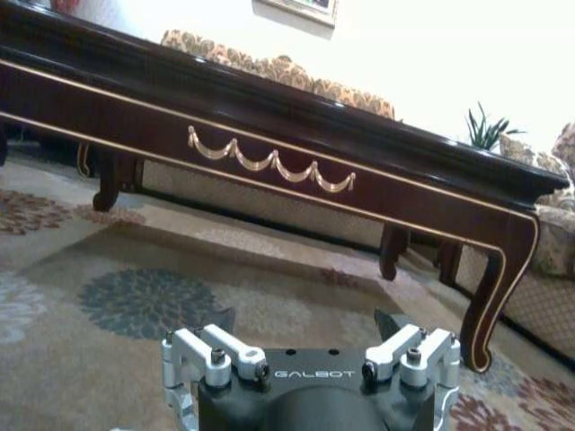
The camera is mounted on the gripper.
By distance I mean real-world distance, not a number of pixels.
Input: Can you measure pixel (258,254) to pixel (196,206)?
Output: approx. 2.3 ft
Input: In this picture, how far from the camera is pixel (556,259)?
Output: approx. 3.8 ft
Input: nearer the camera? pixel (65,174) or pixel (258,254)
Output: pixel (258,254)
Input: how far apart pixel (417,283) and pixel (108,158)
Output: approx. 5.5 ft
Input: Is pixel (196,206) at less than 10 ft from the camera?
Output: yes
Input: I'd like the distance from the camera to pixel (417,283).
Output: approx. 5.4 ft
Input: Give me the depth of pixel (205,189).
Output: approx. 6.1 ft
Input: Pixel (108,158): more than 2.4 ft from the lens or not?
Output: yes
